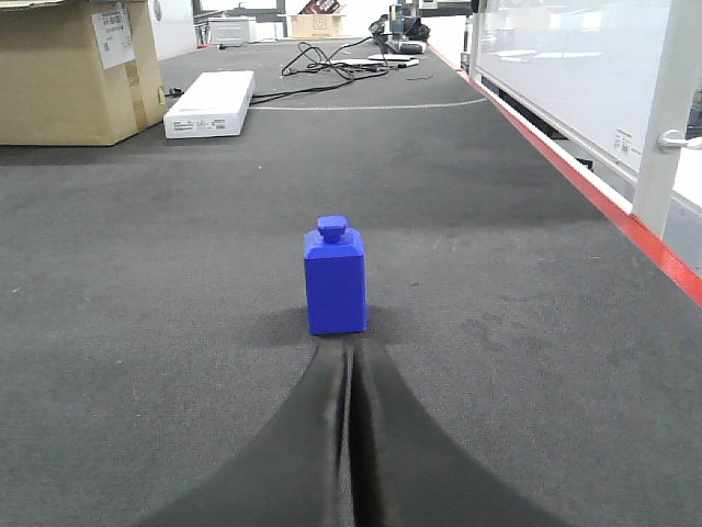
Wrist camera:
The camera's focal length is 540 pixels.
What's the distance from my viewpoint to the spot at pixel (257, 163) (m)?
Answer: approx. 0.889 meters
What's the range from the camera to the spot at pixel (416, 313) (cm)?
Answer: approx. 46.0 centimeters
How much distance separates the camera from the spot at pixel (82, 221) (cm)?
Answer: approx. 67.5 centimeters
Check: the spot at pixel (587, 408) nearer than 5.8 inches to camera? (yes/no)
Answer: no
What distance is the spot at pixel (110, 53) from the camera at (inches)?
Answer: approx. 38.6 inches
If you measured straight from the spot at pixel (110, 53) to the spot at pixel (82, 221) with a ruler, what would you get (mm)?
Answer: approx. 449 millimeters
